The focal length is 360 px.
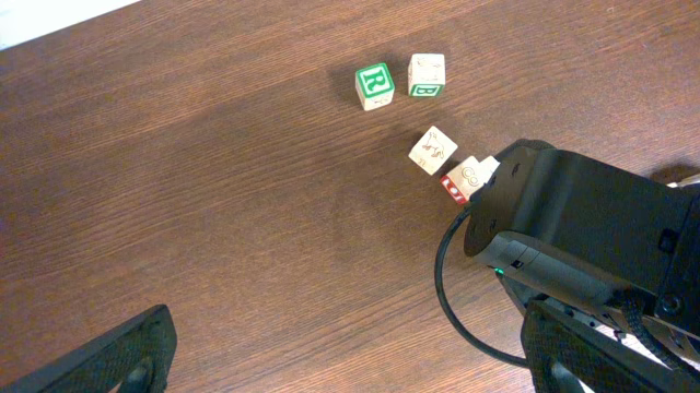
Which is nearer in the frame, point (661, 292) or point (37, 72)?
point (661, 292)

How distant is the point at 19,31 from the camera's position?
0.369m

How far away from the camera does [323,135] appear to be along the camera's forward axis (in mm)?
359

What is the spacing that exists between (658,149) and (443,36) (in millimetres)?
244

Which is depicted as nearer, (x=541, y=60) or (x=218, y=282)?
(x=218, y=282)

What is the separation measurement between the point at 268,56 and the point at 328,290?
0.249 meters

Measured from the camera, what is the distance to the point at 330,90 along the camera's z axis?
0.366 meters

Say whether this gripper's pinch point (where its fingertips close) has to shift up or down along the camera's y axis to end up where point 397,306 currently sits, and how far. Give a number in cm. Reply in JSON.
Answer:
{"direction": "down", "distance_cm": 6.9}

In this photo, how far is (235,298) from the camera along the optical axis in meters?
0.338

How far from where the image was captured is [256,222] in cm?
34.8

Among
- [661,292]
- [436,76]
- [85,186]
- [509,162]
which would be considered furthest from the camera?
[85,186]

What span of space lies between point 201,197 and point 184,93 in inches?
4.42

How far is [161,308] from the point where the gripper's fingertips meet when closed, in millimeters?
48

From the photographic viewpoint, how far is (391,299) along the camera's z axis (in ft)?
1.102

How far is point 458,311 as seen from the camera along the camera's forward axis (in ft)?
1.095

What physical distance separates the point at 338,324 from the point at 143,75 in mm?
326

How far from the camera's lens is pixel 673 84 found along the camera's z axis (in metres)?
0.360

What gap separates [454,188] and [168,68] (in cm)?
31.8

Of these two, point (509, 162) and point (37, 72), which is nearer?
point (509, 162)

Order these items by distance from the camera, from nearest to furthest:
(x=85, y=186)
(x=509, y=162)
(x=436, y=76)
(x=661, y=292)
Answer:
(x=661, y=292) < (x=509, y=162) < (x=436, y=76) < (x=85, y=186)

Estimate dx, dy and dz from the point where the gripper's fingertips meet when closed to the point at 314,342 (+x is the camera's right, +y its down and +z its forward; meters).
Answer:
(-0.033, 0.102, 0.237)

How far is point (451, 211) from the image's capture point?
34.6 cm

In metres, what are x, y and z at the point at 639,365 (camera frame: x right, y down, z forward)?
(0.053, 0.031, 0.065)

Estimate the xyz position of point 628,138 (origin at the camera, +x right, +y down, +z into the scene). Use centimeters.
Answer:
(27.9, -6.0, 35.4)

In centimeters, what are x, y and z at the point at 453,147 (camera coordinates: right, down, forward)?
(9.3, -4.5, 32.4)

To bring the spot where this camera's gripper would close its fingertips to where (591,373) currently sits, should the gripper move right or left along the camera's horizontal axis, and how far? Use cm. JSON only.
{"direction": "right", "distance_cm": 4.8}

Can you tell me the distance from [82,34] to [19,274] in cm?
25.7
